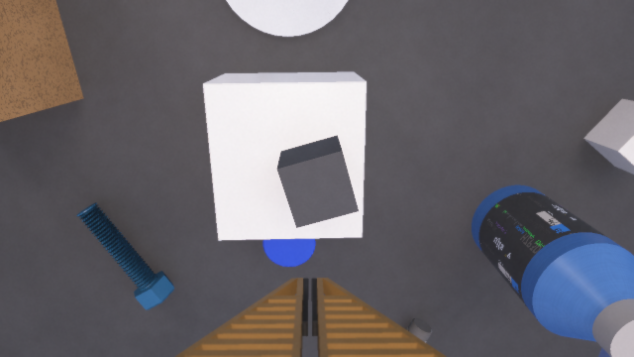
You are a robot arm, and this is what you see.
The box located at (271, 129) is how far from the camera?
0.225 metres
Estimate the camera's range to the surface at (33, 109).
0.227 metres
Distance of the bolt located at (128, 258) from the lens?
0.300 metres
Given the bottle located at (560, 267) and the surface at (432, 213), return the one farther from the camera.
The surface at (432, 213)
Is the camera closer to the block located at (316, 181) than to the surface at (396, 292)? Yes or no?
Yes
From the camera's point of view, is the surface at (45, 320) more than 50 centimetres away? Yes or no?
No
